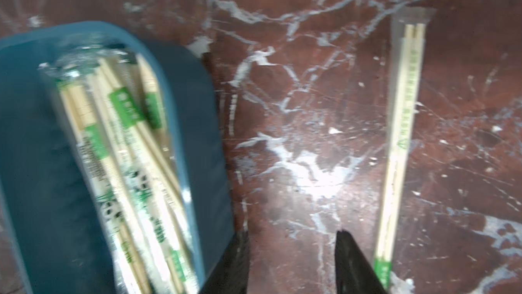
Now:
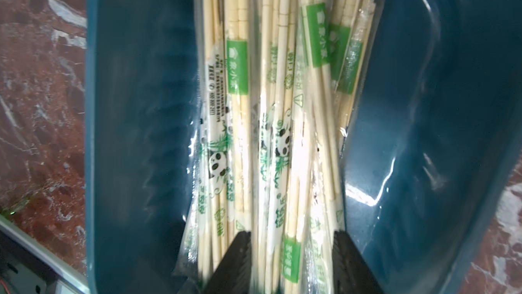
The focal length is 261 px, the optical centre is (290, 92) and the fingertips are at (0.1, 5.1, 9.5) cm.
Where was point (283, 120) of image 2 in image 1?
[133, 166]
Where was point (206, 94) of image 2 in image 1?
[84, 165]
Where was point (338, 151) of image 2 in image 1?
[177, 174]
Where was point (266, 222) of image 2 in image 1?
[151, 242]
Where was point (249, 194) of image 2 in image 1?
[135, 224]
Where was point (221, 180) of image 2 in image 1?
[118, 220]
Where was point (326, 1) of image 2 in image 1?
[128, 84]
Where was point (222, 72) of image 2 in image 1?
[91, 147]
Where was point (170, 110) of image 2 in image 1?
[77, 183]
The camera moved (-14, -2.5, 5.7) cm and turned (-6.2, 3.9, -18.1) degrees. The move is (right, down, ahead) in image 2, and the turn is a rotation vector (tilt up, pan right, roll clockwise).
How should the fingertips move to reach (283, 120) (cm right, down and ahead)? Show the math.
Match in image 1: (133, 166)
Lens distortion: small
Without the rotation = (133, 166) rotated by (6.2, -3.9, 18.1) degrees = (99, 83)
Parallax in x = 99 − 283 = -184 px
Pixels from centre = 99 − 290 = -191 px
Depth = (focal length × move right − pixels from centre × move ahead) ÷ parallax = (261 × (-14) − (-191) × 5.7) ÷ (-184) = (-3654 − (-1088.7)) ÷ (-184) = -2565.3 ÷ (-184) = 13.9 cm
Right of the camera = (x − centre x) × depth ÷ focal length = (283 − 290) × 13.9 ÷ 261 = -0.4 cm
Down from the camera = (y − centre y) × depth ÷ focal length = (120 − 92) × 13.9 ÷ 261 = 1.5 cm
Offset = (right, down, depth) − fingertips = (-0.4, 1.5, 13.9) − (0.1, 5.1, 9.5) = (-0.5, -3.6, 4.4) cm
If I closed now, would that point be between the fingertips? no
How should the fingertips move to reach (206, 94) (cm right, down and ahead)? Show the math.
Match in image 1: (84, 165)
Lens distortion: small
Without the rotation = (84, 165) rotated by (6.2, -3.9, 18.1) degrees = (47, 66)
Parallax in x = 47 − 206 = -159 px
Pixels from centre = 47 − 290 = -243 px
Depth = (focal length × move right − pixels from centre × move ahead) ÷ parallax = (261 × (-14) − (-243) × 5.7) ÷ (-159) = (-3654 − (-1385.1)) ÷ (-159) = -2268.9 ÷ (-159) = 14.3 cm
Right of the camera = (x − centre x) × depth ÷ focal length = (206 − 290) × 14.3 ÷ 261 = -4.6 cm
Down from the camera = (y − centre y) × depth ÷ focal length = (94 − 92) × 14.3 ÷ 261 = 0.1 cm
Offset = (right, down, depth) − fingertips = (-4.6, 0.1, 14.3) − (0.1, 5.1, 9.5) = (-4.7, -5.0, 4.8) cm
If I closed now, would that point be between the fingertips? no
